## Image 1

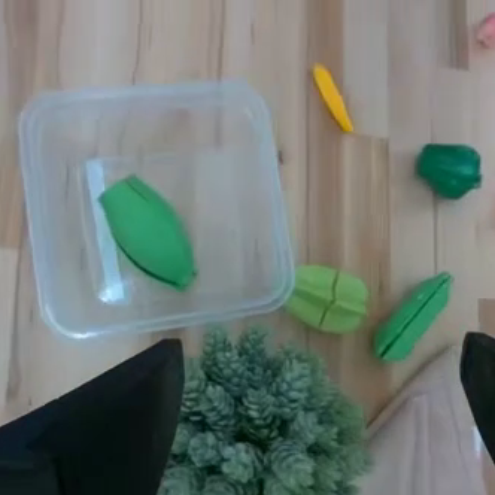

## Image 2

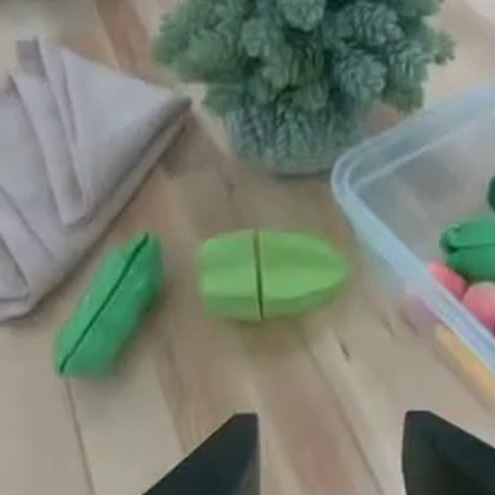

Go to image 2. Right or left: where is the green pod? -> Left.
